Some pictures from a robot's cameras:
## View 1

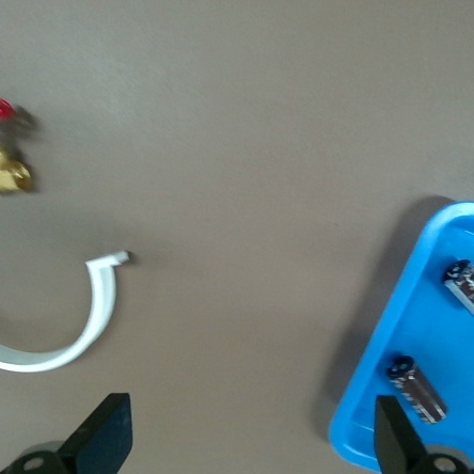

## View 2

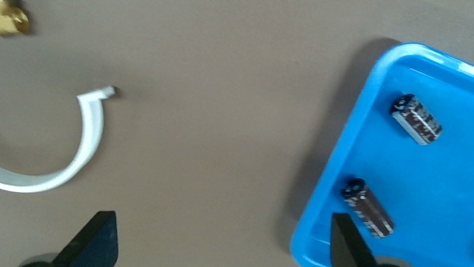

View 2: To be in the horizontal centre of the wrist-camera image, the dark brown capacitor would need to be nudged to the left.
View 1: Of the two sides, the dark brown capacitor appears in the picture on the right.
